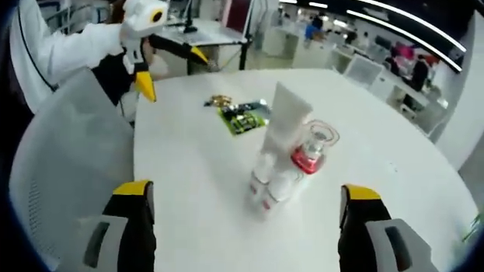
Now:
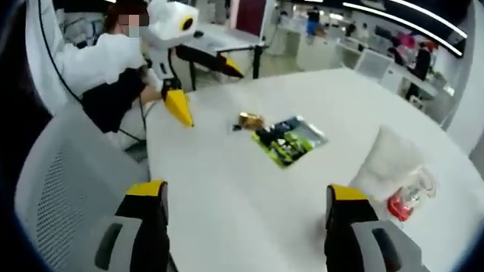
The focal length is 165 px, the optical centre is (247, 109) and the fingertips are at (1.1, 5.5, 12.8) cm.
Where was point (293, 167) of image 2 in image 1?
[243, 136]
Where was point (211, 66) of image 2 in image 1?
[180, 54]
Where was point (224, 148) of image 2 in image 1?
[194, 121]
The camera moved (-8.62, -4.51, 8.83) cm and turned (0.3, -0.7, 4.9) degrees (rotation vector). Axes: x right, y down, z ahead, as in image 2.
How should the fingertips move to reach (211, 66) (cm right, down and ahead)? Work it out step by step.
Same point in image 1: (180, 54)
Lens distortion: too large to triangulate
Depth by eye ~ 27.5 cm
Right of the camera ~ -6.1 cm
Down from the camera ~ -7.5 cm
Offset = (right, down, depth) - fingertips = (-6.1, -7.5, 27.5) - (1.1, 5.5, 12.8) = (-7.2, -13.0, 14.7) cm
Between the fingers? no
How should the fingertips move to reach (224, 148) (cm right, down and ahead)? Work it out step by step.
Same point in image 1: (194, 121)
Lens distortion: too large to triangulate
Depth by eye ~ 33.1 cm
Right of the camera ~ -4.6 cm
Down from the camera ~ 8.0 cm
Offset = (right, down, depth) - fingertips = (-4.6, 8.0, 33.1) - (1.1, 5.5, 12.8) = (-5.7, 2.5, 20.3) cm
Between the fingers? no
